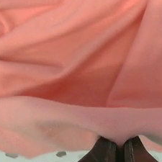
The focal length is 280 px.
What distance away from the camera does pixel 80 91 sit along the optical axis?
0.262 m

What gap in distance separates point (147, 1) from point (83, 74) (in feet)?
0.271

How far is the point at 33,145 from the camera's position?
20.9 centimetres

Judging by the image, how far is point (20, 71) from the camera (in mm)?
255

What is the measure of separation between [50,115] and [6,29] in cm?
12.2

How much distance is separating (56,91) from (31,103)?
0.094 meters

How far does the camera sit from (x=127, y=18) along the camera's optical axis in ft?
0.783

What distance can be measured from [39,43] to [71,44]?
0.088ft

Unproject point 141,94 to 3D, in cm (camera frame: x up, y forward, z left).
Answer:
(-1.2, 24.7, -5.4)

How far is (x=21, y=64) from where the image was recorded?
0.257 metres

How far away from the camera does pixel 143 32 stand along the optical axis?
0.231 meters

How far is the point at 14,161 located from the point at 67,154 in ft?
0.181

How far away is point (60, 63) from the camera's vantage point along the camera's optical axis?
25.8 cm

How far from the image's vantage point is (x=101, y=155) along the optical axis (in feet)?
0.327

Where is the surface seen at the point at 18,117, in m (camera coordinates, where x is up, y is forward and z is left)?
(-0.022, 0.173, 0.036)

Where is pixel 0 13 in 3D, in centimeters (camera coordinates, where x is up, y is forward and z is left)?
(5.6, 25.7, 6.7)

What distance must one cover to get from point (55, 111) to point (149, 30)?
113 millimetres

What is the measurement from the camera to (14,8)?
0.254m
